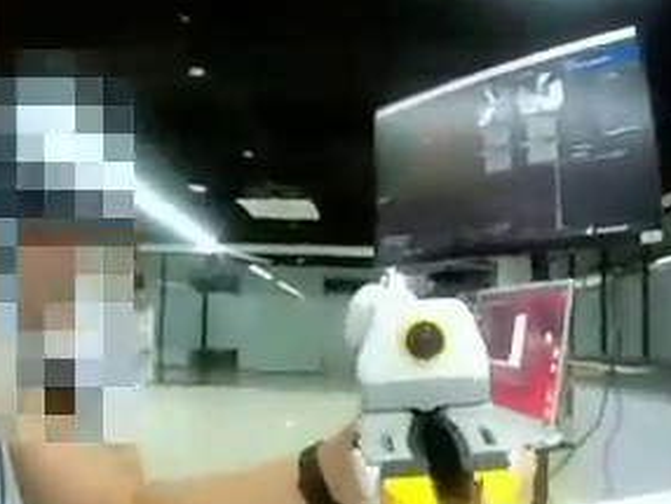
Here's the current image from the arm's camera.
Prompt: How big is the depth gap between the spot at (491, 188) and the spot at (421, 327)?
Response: 539 mm.

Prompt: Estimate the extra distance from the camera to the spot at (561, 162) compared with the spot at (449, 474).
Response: 455 mm.

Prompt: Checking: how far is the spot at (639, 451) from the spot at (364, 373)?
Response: 2388 mm.

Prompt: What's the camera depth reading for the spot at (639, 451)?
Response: 1954 mm.

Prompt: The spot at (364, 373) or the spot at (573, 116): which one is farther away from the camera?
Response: The spot at (573, 116).

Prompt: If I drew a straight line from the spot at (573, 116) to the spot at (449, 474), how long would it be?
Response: 633 mm.

